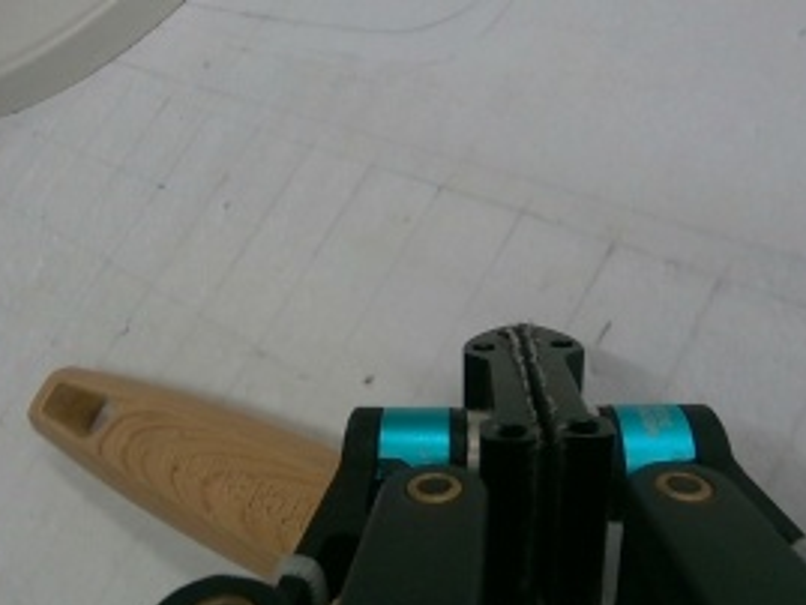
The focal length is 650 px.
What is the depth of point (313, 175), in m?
0.15
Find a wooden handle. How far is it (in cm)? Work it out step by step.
Position in the image: (226, 474)
Opposite edges: (148, 508), (200, 403)
Span in the image = sqrt((200 - 148)^2 + (508 - 403)^2) = 117 px
Actual span ≈ 2.2 cm
Distance = focal length * actual span / span in the image = 650 * 2.2 / 117 = 12.2 cm
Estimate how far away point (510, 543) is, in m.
0.07
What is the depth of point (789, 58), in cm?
11.7
